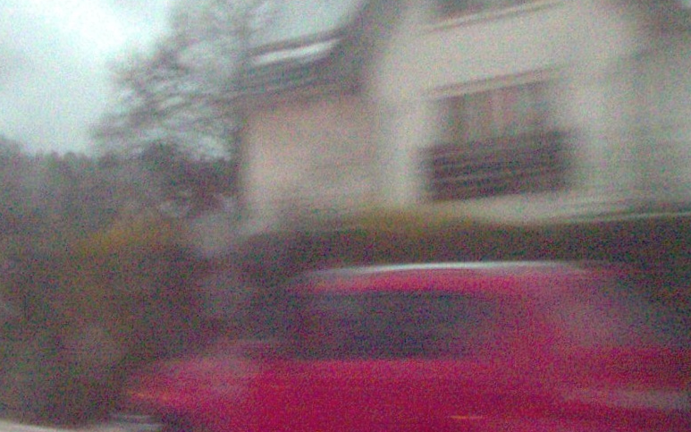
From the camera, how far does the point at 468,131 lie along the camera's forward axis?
1514 cm

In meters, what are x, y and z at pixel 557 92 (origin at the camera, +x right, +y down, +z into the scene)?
(3.30, -1.88, 14.43)

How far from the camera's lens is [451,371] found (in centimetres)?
472

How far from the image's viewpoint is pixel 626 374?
172 inches

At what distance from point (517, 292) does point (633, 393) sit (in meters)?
0.77

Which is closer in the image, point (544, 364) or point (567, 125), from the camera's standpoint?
point (544, 364)

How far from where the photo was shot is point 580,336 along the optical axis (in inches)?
175

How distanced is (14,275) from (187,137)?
92.4ft

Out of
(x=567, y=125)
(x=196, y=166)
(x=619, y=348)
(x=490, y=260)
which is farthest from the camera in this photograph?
(x=196, y=166)

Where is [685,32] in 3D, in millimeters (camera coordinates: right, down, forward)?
(2180, -1144, 6011)

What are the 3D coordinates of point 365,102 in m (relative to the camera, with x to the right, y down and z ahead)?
(0.34, -2.06, 16.90)

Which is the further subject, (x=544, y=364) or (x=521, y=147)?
(x=521, y=147)

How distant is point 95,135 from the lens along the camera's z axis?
3154 cm

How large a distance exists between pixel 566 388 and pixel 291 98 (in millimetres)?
13183

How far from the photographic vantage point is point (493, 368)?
460 centimetres

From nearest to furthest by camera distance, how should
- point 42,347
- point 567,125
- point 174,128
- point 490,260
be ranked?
point 490,260 < point 42,347 < point 567,125 < point 174,128

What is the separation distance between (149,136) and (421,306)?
94.1 feet

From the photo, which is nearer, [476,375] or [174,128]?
[476,375]

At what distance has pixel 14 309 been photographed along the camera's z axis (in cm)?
939

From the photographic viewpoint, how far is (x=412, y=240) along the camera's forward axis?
690 cm

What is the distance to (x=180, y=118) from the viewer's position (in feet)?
99.4

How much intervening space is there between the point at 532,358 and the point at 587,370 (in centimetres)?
28

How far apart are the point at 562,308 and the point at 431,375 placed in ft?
2.49
